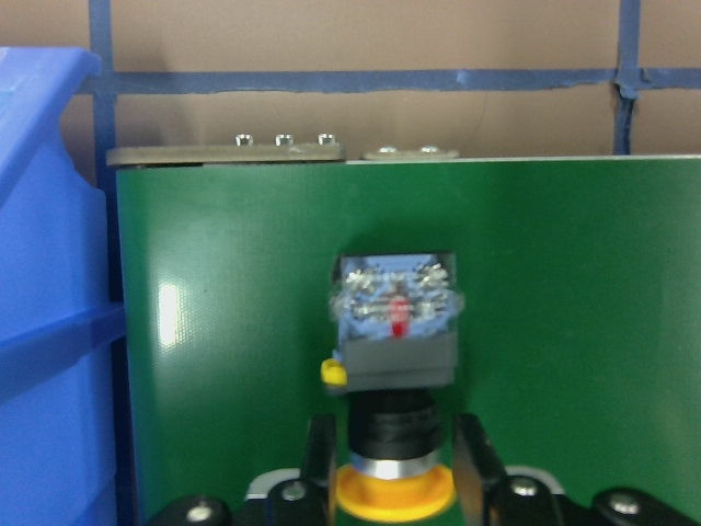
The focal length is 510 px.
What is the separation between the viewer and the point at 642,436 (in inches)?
7.05

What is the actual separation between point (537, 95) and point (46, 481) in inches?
10.03

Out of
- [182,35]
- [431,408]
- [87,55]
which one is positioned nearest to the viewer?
[431,408]

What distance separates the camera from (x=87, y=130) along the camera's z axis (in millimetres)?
233

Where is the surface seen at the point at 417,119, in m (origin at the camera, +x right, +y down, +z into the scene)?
(0.030, -0.068, 0.237)

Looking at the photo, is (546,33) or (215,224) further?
(546,33)

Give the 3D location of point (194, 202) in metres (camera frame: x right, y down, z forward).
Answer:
(-0.052, -0.021, 0.166)

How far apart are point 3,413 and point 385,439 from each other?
0.367 feet

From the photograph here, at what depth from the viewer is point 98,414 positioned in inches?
8.52

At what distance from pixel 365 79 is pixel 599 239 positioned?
0.13 meters

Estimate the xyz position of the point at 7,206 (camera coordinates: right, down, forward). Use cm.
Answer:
(-10.4, -1.8, 15.2)

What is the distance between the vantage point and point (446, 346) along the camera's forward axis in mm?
154

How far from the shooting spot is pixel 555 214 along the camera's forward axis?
17.1cm

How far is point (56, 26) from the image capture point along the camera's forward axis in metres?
0.23

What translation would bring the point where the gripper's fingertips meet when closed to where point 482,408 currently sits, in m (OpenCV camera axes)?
(0.032, -0.008, 0.015)

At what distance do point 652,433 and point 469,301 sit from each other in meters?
0.08

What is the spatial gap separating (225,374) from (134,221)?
0.06 metres

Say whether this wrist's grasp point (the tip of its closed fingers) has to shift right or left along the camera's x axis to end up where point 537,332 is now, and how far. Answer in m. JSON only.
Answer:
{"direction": "right", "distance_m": 0.051}

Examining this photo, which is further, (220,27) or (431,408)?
(220,27)

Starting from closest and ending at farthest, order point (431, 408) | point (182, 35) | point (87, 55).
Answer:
point (431, 408) → point (87, 55) → point (182, 35)

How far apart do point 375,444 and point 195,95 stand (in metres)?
0.17

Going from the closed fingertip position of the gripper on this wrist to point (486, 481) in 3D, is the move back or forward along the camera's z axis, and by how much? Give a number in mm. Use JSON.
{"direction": "back", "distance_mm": 42}

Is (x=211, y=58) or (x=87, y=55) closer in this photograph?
(x=87, y=55)

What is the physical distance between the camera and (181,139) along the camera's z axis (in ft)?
0.77

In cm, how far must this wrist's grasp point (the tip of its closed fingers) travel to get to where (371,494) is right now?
1.6

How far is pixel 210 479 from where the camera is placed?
0.17 metres

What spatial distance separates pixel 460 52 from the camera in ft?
0.77
